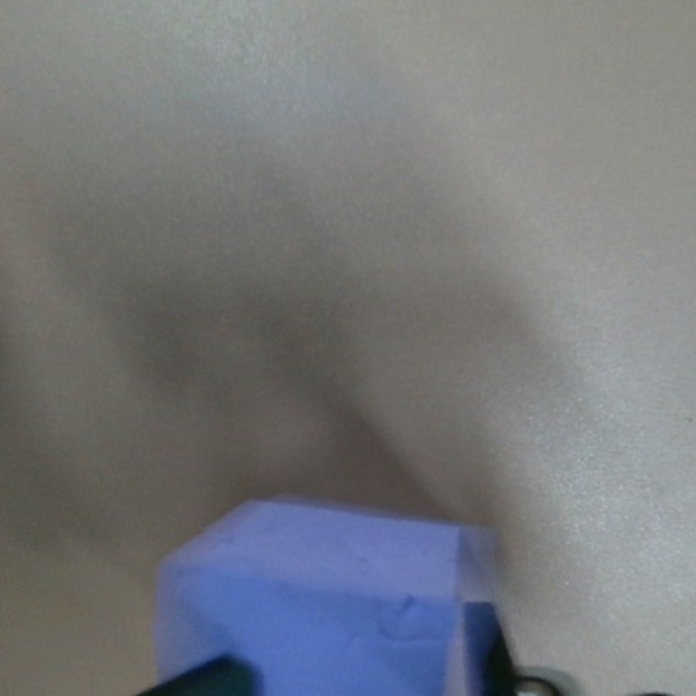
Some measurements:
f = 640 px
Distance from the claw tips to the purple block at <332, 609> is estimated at 4.7 centimetres.
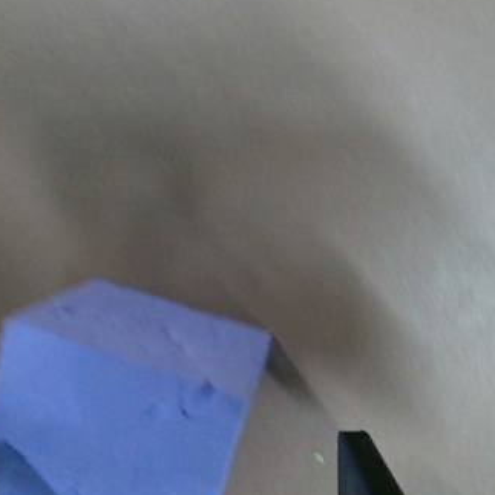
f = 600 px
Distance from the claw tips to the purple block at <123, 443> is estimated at 3.2 centimetres.
